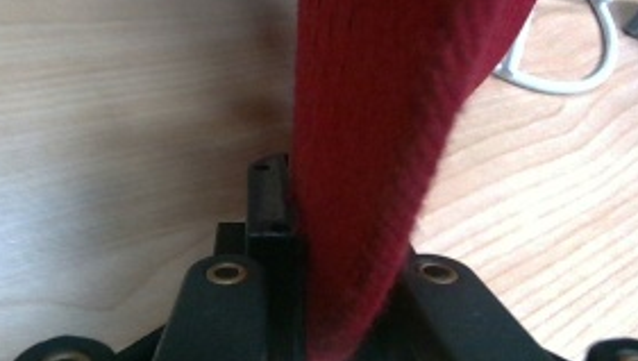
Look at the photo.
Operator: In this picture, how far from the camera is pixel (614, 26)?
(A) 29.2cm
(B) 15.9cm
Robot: A
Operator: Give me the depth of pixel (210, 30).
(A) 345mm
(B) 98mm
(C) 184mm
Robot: C
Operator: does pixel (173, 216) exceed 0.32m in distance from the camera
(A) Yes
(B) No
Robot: B
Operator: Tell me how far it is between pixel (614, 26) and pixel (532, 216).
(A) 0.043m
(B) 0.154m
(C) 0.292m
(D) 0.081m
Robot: B
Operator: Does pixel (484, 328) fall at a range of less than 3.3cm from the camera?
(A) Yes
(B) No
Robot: B
